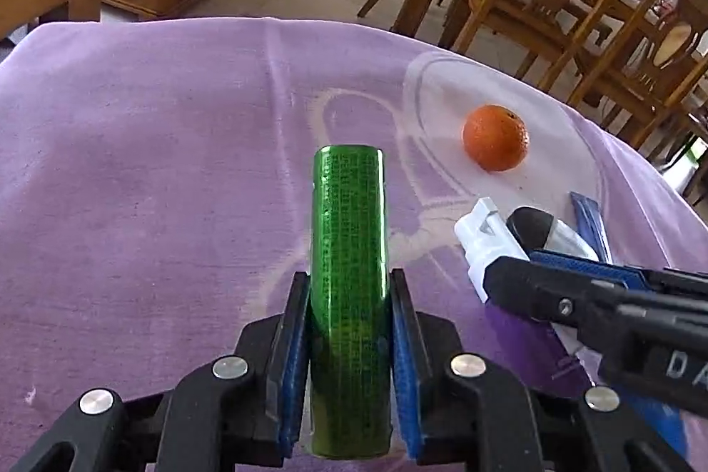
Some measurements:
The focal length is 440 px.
Depth comparison of the green gum pack and the purple tablecloth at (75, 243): the farther is the purple tablecloth.
The 3D distance between the green gum pack at (347, 293) and the purple tablecloth comes to ten centimetres.
The physical width of the green gum pack comes out to two centimetres.
